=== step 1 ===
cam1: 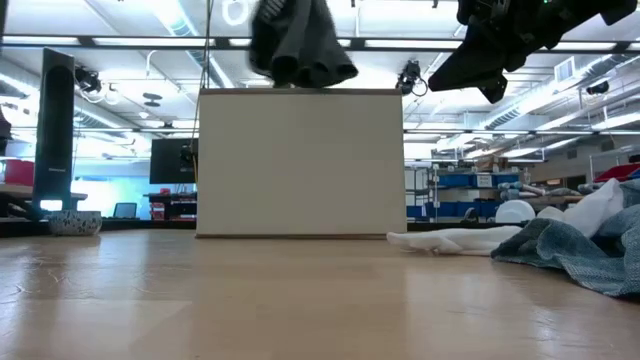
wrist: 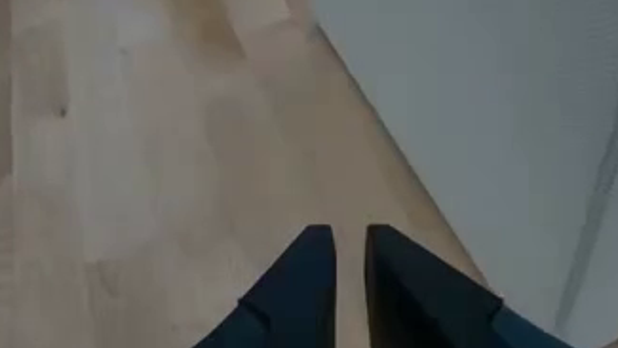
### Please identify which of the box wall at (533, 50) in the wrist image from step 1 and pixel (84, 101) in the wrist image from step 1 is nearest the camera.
box wall at (533, 50) in the wrist image from step 1

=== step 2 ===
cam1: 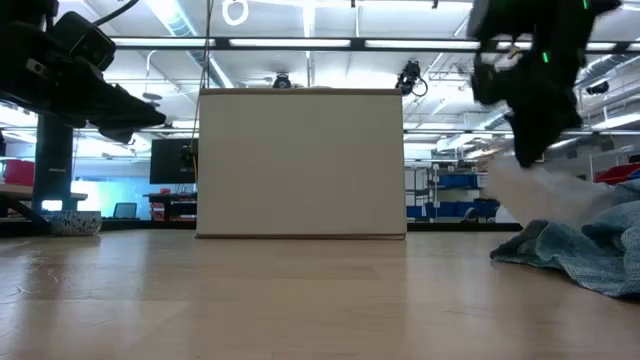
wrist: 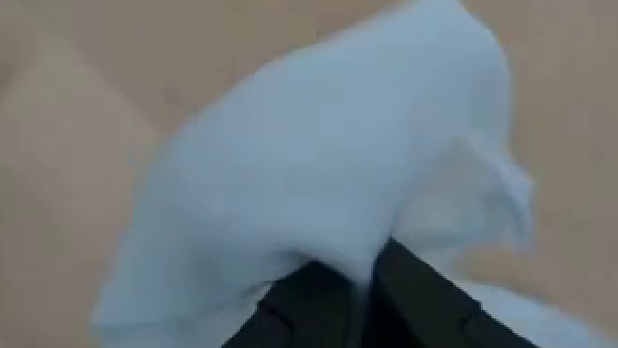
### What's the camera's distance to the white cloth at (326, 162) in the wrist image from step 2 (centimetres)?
10.8

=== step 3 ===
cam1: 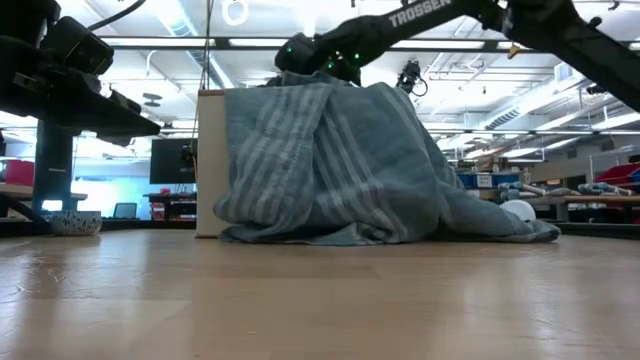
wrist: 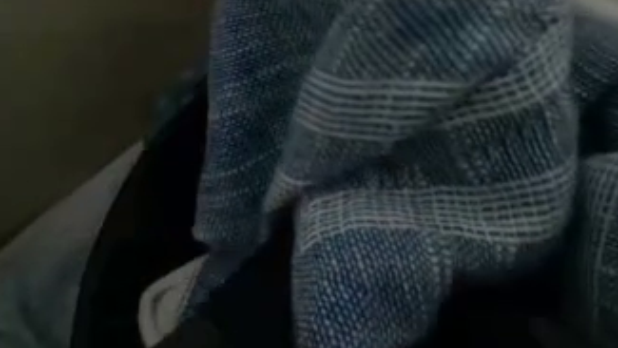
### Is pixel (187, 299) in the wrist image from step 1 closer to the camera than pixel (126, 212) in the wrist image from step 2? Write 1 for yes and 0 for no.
0

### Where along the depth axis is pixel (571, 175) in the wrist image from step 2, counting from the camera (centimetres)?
21.3

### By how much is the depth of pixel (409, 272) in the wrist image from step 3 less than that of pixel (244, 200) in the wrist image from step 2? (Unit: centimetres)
2.9

